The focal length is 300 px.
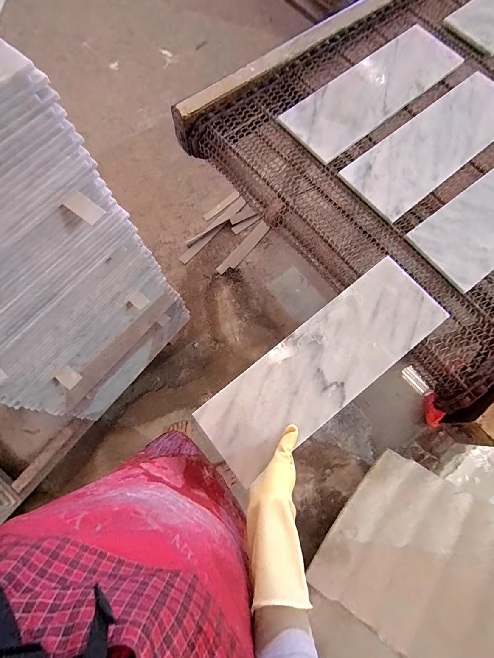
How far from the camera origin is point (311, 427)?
0.523 meters

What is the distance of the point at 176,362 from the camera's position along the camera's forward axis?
136.4 centimetres

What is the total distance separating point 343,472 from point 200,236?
4.174 ft

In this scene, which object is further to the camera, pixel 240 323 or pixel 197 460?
pixel 240 323

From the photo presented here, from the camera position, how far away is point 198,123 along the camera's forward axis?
70.5 centimetres

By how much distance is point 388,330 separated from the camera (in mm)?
557

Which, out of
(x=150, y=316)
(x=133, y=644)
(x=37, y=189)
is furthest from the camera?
(x=150, y=316)

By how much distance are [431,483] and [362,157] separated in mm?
1093

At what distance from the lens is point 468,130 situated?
27.77 inches

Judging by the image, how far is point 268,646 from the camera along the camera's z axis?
1.049ft

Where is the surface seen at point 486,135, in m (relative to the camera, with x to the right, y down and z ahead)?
(0.557, -0.451, 0.708)

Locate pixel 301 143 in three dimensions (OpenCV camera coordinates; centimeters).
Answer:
(12.2, -41.8, 68.4)

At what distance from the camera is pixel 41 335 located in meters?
0.671

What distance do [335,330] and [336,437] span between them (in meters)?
0.877

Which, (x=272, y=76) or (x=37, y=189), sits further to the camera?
(x=272, y=76)

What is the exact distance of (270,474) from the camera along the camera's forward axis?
45.9 cm

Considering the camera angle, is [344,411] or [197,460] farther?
[344,411]

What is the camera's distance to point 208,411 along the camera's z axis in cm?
54.0

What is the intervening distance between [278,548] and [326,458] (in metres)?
0.948

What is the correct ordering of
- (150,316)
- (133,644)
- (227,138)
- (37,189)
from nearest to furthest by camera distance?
(133,644)
(37,189)
(227,138)
(150,316)

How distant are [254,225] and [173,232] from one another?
420 millimetres

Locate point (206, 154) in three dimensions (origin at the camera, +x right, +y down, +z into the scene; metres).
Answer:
(-0.098, -0.422, 0.737)

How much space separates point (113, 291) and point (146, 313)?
17.3 cm
